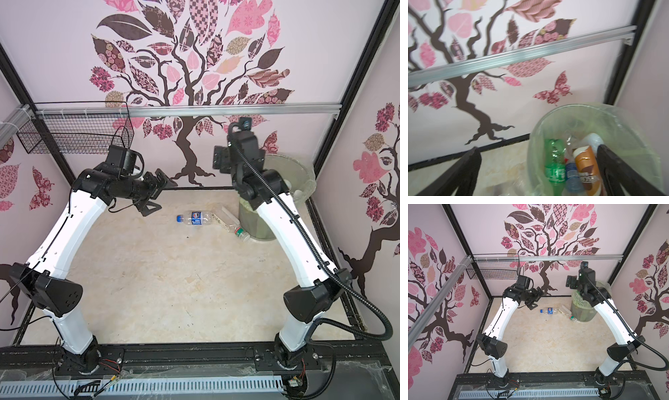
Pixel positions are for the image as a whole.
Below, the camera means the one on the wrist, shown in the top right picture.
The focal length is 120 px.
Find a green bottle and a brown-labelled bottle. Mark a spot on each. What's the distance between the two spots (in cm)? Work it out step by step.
Green bottle: at (554, 165), depth ~ 34.0 cm
Brown-labelled bottle: at (587, 168), depth ~ 31.4 cm
Difference across the image ~ 8.2 cm
Depth difference = 34.0 - 31.4 = 2.6 cm
Total distance = sqrt(difference across the image**2 + depth difference**2) = sqrt(8.2**2 + 2.6**2) = 8.6 cm
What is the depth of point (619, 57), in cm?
47.3
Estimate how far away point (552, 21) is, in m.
0.353
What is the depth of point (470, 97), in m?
0.459
